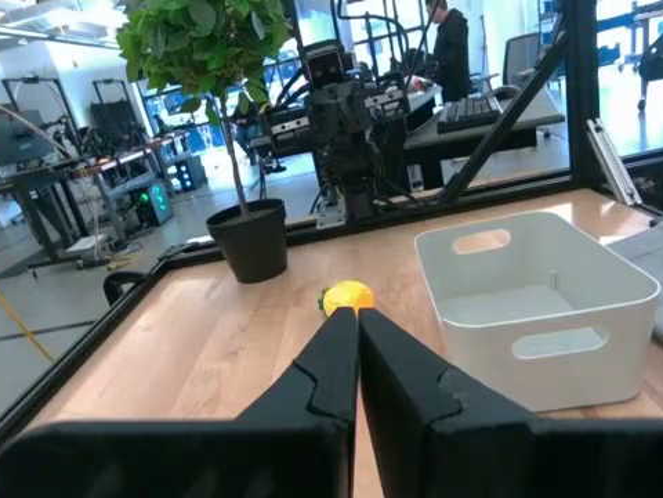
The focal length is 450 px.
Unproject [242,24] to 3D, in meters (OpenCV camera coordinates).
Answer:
(-0.106, -0.266, 0.528)

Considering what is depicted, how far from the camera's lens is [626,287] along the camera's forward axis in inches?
12.76

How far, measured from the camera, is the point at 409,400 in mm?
67

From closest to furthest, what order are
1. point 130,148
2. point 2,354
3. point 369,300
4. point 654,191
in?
point 369,300 < point 654,191 < point 2,354 < point 130,148

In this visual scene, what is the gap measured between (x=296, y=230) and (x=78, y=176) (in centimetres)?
401.0

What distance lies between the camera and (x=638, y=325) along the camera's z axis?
0.290 meters

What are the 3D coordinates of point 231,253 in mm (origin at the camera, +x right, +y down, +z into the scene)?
(-144, 7, 640)

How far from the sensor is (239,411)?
1.275 feet

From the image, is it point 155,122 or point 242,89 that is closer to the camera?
point 242,89

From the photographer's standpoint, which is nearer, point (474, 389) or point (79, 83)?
point (474, 389)

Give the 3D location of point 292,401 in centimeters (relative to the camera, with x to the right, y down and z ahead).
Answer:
(-0.6, 2.1, 6.2)

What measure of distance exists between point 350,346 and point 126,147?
211.67 inches

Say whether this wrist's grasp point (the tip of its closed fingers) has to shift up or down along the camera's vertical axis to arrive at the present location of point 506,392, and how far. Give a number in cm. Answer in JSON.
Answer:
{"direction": "down", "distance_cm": 8.0}

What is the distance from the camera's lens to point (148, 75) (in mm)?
565

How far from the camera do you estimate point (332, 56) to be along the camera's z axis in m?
0.579

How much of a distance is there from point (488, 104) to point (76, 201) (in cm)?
440.2

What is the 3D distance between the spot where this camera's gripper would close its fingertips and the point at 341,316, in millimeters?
11

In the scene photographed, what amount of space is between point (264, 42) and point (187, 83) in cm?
10.9

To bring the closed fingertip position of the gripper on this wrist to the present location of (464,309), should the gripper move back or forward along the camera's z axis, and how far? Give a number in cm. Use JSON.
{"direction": "forward", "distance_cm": 35.4}

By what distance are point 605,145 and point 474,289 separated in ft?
1.191

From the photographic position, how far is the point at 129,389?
457 millimetres

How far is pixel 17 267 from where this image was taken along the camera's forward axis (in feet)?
14.076

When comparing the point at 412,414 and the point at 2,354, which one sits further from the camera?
the point at 2,354

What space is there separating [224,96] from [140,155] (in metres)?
4.875

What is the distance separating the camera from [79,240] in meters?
4.460

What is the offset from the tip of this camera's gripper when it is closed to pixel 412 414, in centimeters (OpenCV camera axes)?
(0.5, 0.4, -4.3)

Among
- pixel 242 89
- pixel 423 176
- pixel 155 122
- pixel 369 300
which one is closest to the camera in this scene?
pixel 369 300
